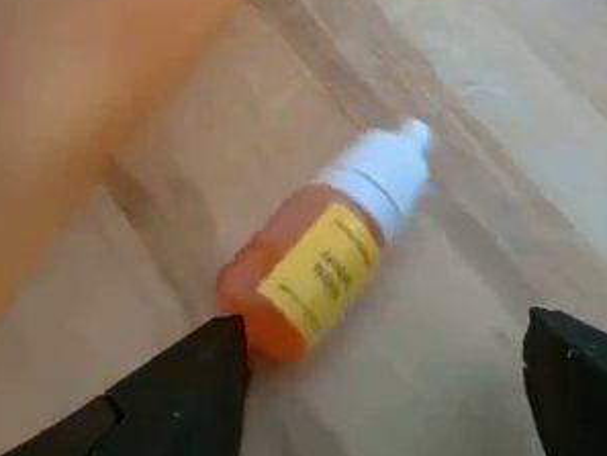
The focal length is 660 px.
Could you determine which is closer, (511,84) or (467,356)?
(467,356)

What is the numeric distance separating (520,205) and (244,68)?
57mm

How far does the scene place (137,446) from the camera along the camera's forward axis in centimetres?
6.5

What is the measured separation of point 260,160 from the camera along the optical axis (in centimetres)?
11.7

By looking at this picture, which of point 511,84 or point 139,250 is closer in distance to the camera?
point 139,250

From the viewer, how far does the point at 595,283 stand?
0.384 ft

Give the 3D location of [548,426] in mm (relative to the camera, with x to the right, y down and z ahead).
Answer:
(36, 29, 96)

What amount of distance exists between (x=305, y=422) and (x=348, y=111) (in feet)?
0.19

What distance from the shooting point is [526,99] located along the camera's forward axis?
131 mm

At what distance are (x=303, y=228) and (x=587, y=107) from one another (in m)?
0.07

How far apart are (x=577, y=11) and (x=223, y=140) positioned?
0.278 feet

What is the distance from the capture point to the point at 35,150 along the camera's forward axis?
0.10 m

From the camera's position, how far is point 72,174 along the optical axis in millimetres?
105

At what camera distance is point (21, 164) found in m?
0.10

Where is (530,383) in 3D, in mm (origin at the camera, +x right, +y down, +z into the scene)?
(36, 24, 103)

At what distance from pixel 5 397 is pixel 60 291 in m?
0.02

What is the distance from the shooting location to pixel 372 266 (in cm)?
10.7

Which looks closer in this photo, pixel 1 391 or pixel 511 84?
pixel 1 391

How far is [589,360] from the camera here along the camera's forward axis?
3.28 inches

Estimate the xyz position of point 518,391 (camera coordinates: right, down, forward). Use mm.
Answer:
(35, 27, 107)
